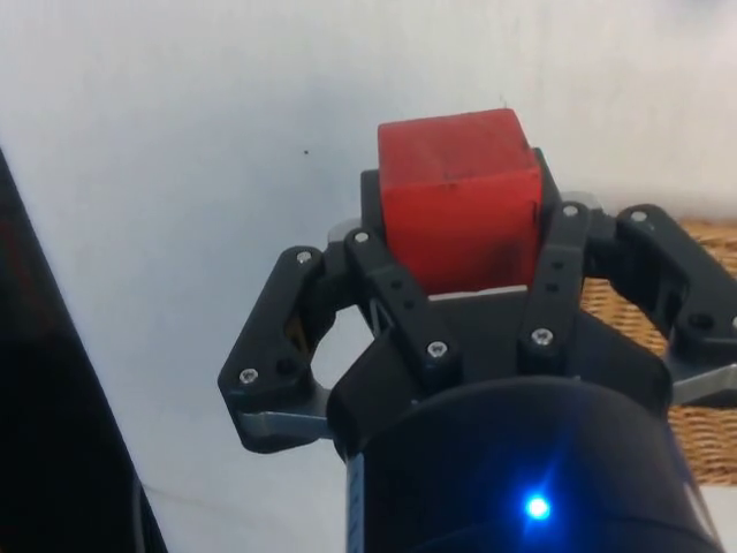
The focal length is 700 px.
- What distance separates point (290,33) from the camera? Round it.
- 14 in
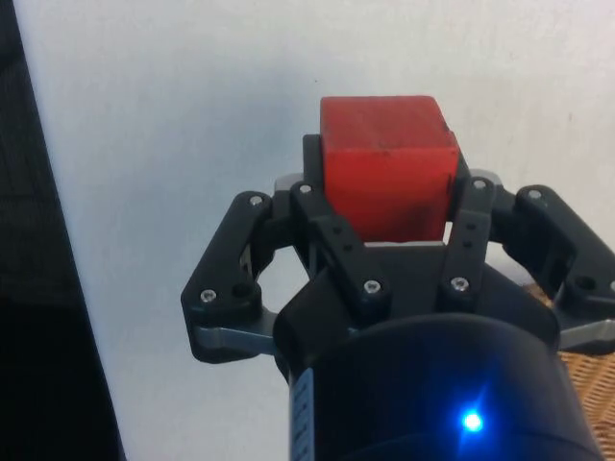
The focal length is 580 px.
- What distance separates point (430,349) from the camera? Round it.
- 4 in
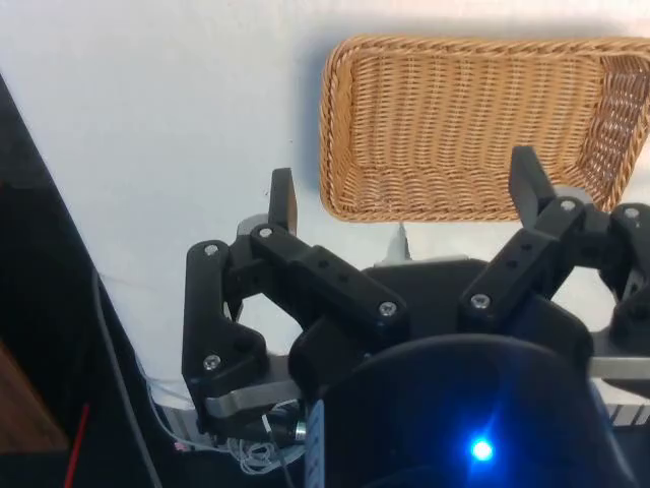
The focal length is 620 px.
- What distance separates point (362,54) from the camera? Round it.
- 20 in
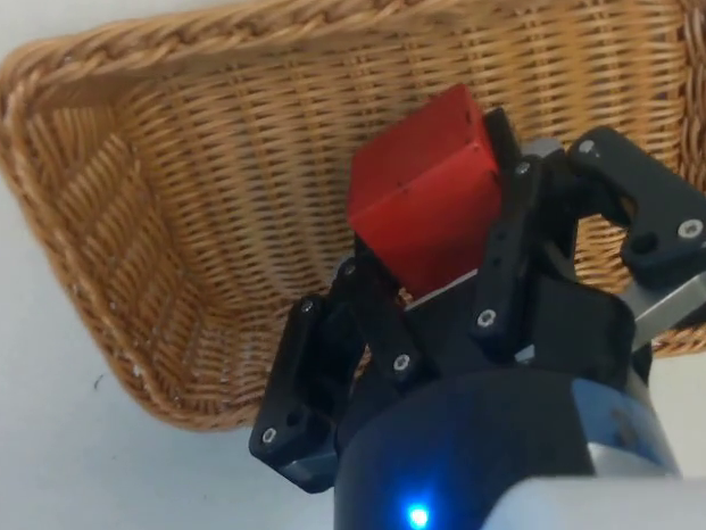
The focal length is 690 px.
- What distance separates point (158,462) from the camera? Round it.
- 18 in
